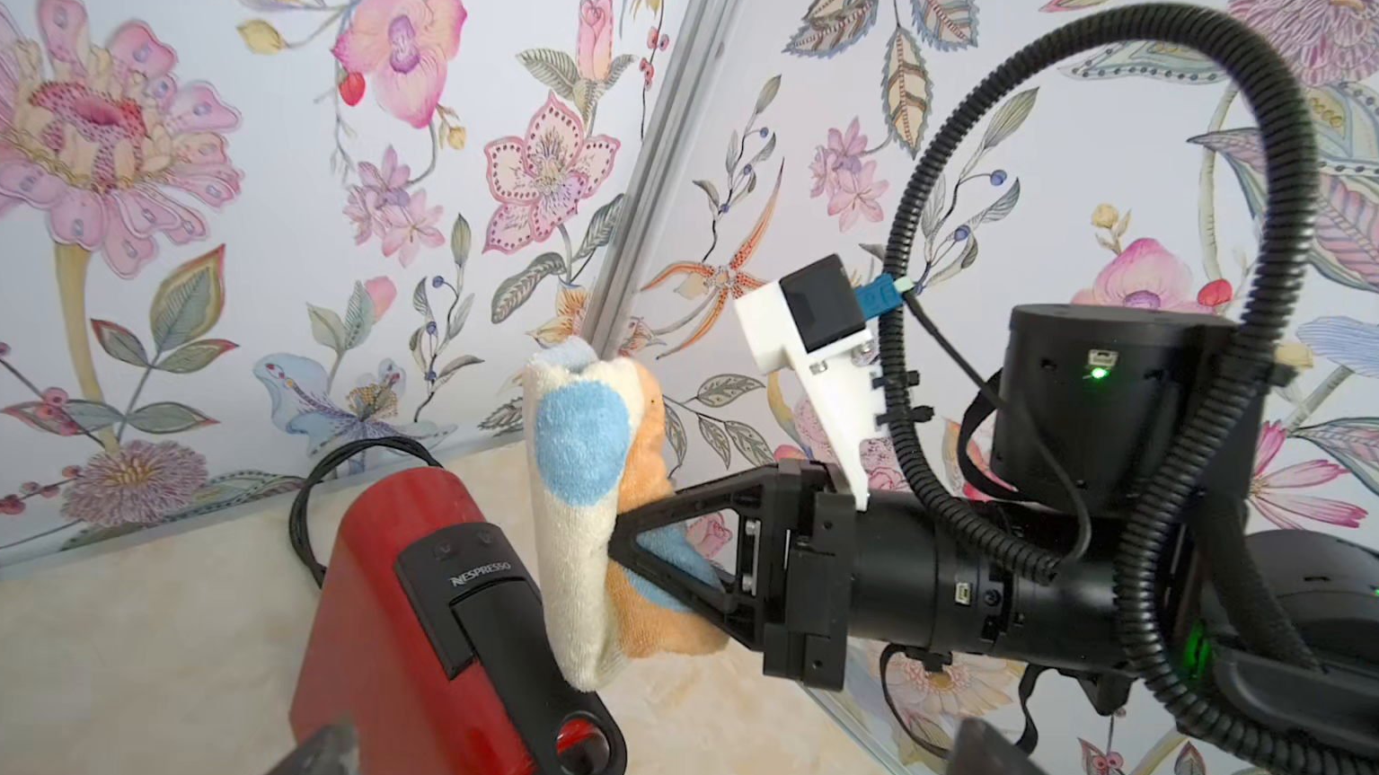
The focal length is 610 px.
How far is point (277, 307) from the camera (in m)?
0.483
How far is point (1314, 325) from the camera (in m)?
0.410
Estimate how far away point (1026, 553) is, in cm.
21.0
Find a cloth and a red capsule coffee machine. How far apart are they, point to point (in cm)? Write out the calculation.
Cloth: at (590, 404), depth ≈ 22.4 cm
Red capsule coffee machine: at (489, 749), depth ≈ 25.6 cm
Difference across the image ≈ 14.4 cm
Depth difference = 25.6 - 22.4 = 3.2 cm
Distance = √(difference across the image² + depth difference²) = √(14.4² + 3.2²) = 14.8 cm
